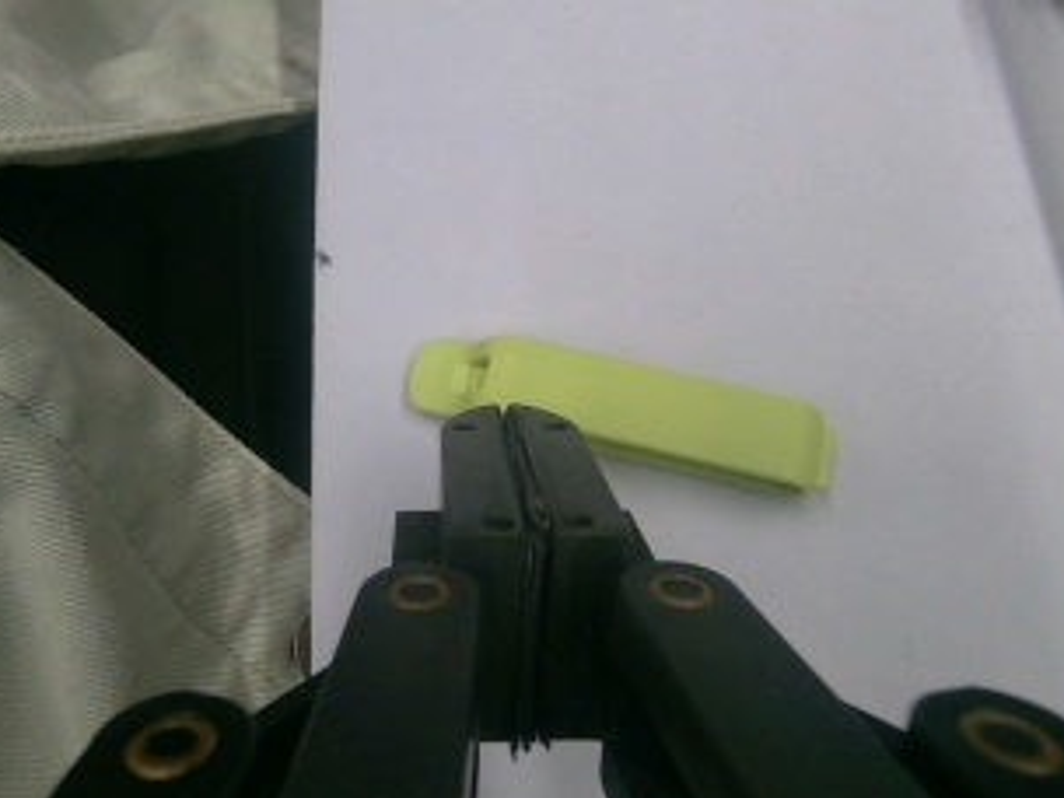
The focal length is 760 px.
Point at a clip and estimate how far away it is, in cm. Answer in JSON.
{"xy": [624, 418], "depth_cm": 12.0}
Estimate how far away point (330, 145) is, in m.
0.149
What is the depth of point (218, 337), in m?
0.183
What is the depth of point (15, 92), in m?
0.154
